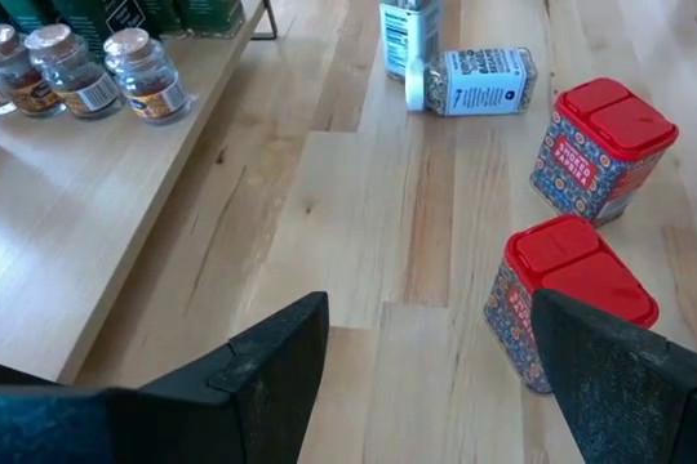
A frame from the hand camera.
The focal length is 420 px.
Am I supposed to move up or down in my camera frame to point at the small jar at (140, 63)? up
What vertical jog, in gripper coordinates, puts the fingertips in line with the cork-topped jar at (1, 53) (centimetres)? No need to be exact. up by 8
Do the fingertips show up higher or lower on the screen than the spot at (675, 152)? Lower
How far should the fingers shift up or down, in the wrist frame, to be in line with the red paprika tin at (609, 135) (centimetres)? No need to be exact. up by 3
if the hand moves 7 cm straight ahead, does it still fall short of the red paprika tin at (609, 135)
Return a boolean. True
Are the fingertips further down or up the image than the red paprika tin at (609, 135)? Down
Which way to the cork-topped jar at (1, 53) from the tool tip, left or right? left
